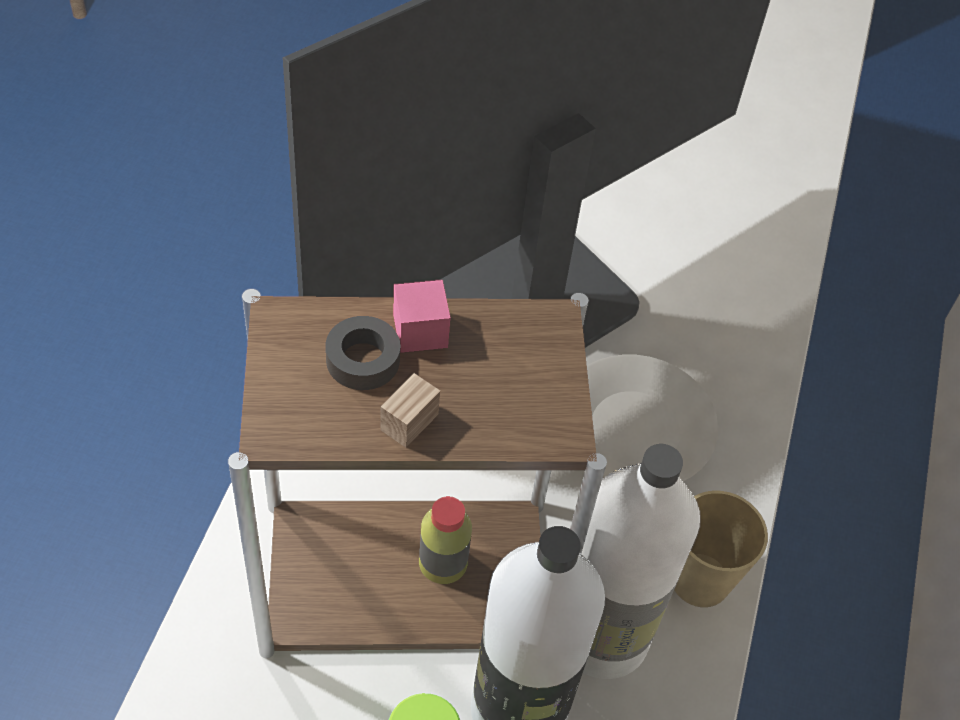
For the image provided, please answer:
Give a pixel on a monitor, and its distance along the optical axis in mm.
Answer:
(496, 138), 1189 mm

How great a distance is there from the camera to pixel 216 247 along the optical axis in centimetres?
238.5

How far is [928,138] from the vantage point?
105.82 inches

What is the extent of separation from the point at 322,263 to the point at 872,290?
1.551 meters

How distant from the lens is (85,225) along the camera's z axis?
2.394 meters

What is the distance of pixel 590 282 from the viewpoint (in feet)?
4.846

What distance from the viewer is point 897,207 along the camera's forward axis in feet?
8.416

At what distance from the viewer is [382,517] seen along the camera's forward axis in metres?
1.278

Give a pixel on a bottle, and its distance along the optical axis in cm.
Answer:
[537,630], 96.9 cm

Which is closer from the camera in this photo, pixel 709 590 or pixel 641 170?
pixel 709 590

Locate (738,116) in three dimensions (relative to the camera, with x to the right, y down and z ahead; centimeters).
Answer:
(32.9, -31.0, 167.0)

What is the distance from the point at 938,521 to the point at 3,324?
1577mm

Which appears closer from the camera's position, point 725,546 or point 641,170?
point 725,546

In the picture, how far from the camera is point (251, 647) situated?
120.4 centimetres

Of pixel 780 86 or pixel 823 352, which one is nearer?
pixel 780 86

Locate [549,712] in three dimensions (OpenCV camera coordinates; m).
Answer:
(0.058, 0.292, 1.086)

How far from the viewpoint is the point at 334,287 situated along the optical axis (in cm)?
118.5

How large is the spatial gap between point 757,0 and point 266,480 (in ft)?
2.238

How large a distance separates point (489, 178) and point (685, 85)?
0.260 meters
